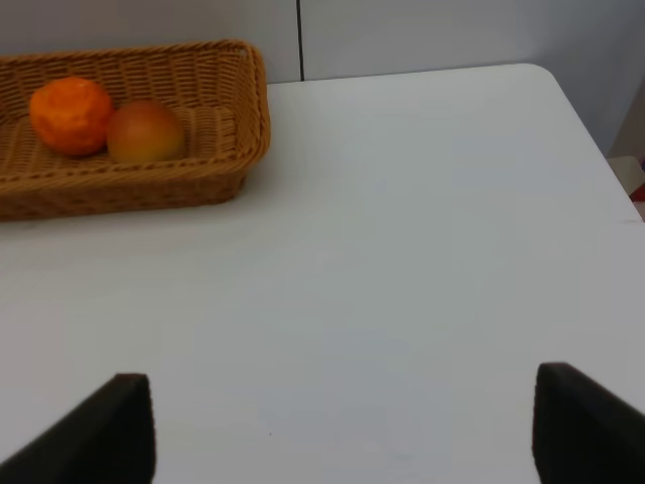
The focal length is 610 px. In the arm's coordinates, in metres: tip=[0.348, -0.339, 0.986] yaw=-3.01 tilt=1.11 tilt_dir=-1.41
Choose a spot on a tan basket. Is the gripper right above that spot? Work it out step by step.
Tan basket: pixel (201, 183)
Going straight down, the gripper lands: below the picture
Gap right in the picture ≈ -0.117 m
Gap up in the picture ≈ 0.321 m
Picture right, in the arm's axes = (cos(yaw), sin(yaw)) = (cos(-3.01), sin(-3.01)) = (-0.991, -0.131)
Picture up, in the arm's axes = (-sin(yaw), cos(yaw)) = (0.131, -0.991)
Move = gap right × picture right + gap up × picture up = -0.117 × (-0.991, -0.131) + 0.321 × (0.131, -0.991) = (0.158, -0.303) m
New position = tip + move = (0.348, -0.339) + (0.158, -0.303) = (0.506, -0.642) m
Length of the move = √(0.158² + (-0.303)²) = 0.342 m
Lined up (within 0.02 m)? 0.342 ≥ 0.02, so no
